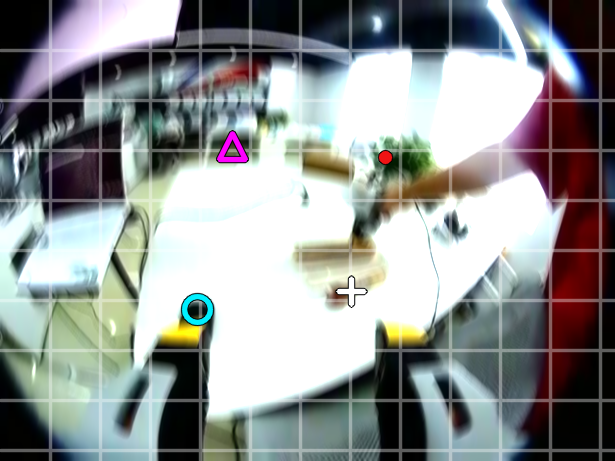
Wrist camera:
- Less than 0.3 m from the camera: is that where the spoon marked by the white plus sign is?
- no
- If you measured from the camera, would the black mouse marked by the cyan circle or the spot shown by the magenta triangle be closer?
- the black mouse marked by the cyan circle
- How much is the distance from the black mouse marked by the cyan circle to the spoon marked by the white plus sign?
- 0.314 m
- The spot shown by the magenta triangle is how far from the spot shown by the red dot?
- 4.798 m
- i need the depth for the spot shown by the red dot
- 1.030 m
